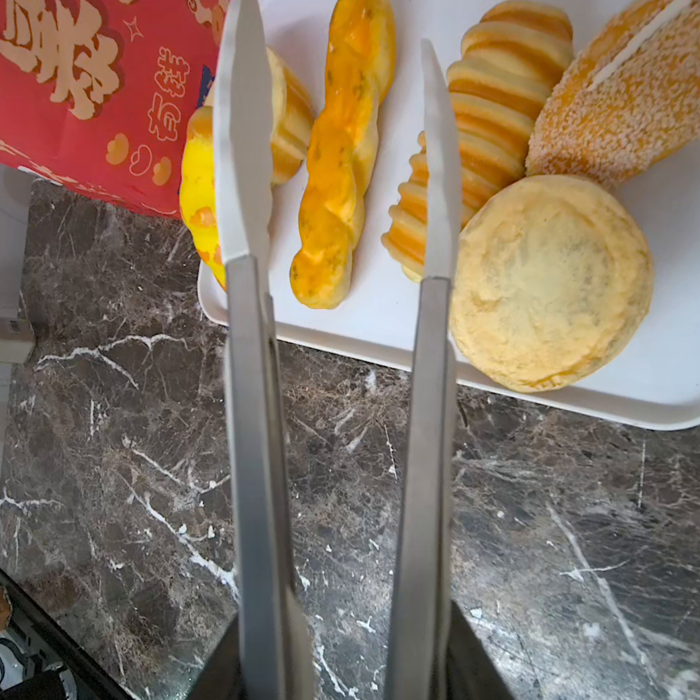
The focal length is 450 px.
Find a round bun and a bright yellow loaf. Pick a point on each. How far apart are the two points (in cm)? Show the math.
Round bun: pixel (553, 286), depth ≈ 20.5 cm
Bright yellow loaf: pixel (360, 34), depth ≈ 29.4 cm
Difference in the image plane ≈ 19.0 cm
Depth difference = 29.4 - 20.5 = 8.9 cm
Distance = sqrt(difference in the image plane^2 + depth difference^2) = sqrt(19.0^2 + 8.9^2) = 21.0 cm
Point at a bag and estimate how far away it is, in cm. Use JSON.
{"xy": [52, 68], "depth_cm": 28.2}
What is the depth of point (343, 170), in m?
0.30
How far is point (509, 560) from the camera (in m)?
0.26
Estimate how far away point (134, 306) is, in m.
0.48
